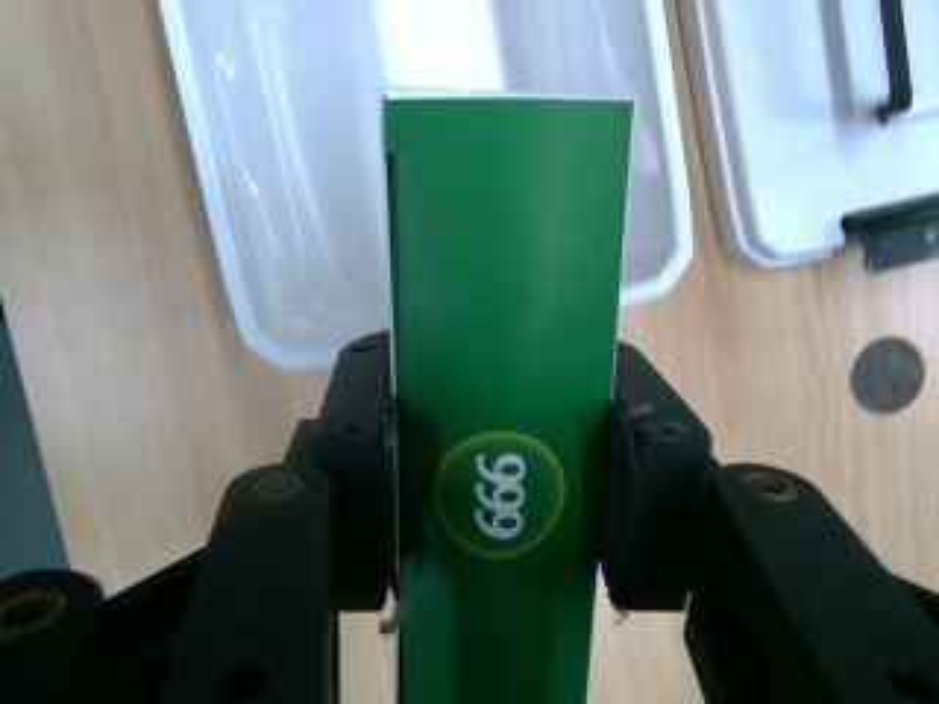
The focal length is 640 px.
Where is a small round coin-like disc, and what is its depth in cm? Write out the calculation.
Pixel: (890, 376)
Edges: (887, 335), (887, 412)
Size in pixels = 412 - 335 = 77 px
Real size ≈ 4.9 cm
Distance from the camera = focal length × real size / size in pixels = 640 × 4.9 / 77 = 40.7 cm
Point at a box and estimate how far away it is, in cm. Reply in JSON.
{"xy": [503, 294], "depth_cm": 8.1}
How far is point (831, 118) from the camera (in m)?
0.347
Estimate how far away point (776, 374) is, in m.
0.393
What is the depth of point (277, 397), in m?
0.369
